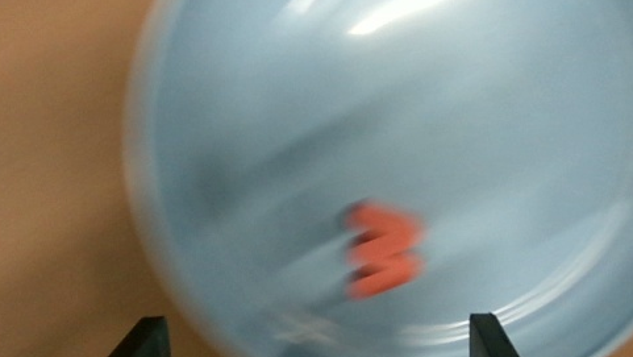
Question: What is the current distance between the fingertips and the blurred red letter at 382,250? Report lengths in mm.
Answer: About 34mm from the blurred red letter at 382,250.

